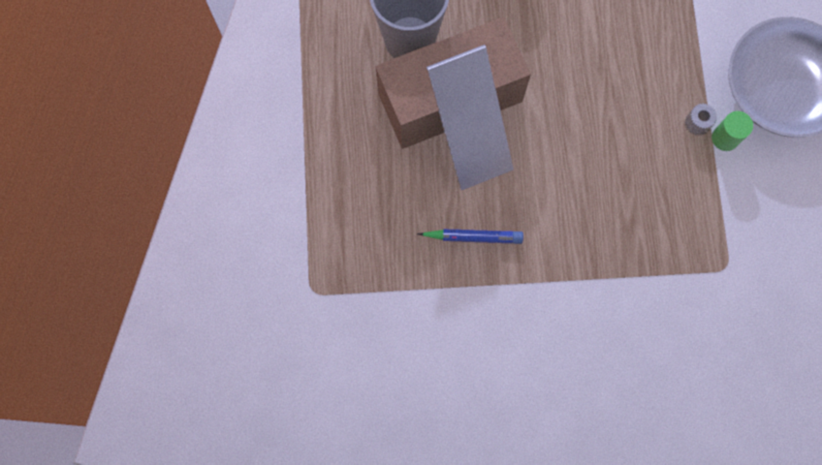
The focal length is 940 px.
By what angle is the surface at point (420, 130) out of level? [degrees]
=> 90
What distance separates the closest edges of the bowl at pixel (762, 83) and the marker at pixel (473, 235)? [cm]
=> 24.9
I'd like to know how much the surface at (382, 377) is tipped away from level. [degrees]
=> 0
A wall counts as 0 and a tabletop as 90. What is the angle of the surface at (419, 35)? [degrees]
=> 6
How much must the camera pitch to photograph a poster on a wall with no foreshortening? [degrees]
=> 77
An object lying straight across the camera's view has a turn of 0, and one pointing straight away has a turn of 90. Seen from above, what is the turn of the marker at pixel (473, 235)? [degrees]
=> 2
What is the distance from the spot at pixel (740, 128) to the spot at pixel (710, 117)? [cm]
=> 3.4
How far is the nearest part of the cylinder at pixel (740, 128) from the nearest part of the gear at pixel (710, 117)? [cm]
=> 0.4
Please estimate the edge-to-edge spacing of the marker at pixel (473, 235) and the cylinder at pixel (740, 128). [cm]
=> 21.9
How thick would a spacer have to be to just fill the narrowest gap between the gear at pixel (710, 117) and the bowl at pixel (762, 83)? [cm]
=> 2.1
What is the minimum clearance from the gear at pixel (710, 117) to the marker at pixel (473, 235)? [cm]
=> 20.3
